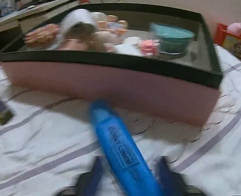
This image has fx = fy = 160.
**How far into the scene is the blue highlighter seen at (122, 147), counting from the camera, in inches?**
Roughly 4.4 inches from the viewpoint.

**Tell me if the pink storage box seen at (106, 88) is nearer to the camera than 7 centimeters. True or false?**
false

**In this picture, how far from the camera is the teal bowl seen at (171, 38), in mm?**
About 202 millimeters from the camera.

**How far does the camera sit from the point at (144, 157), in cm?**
Its depth is about 11.7 centimeters.

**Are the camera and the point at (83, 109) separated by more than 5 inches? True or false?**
true

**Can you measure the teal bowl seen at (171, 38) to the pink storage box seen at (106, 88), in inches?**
They're about 4.9 inches apart.

